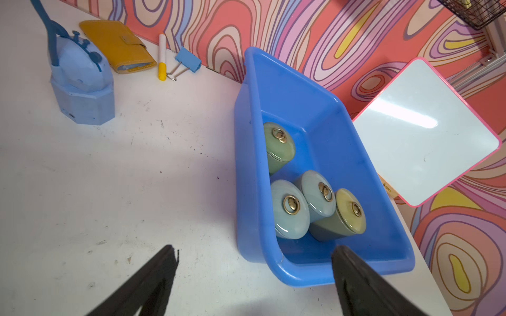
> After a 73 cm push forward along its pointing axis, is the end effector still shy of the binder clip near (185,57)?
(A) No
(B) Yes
(A) No
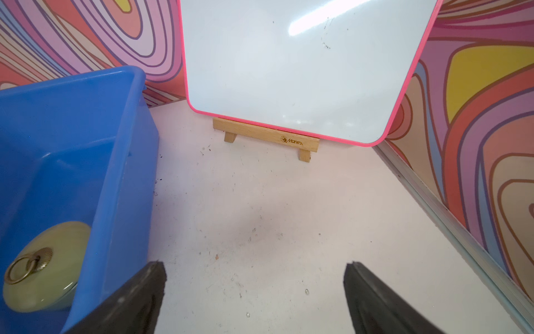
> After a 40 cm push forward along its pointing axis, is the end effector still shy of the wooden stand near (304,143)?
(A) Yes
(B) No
(B) No
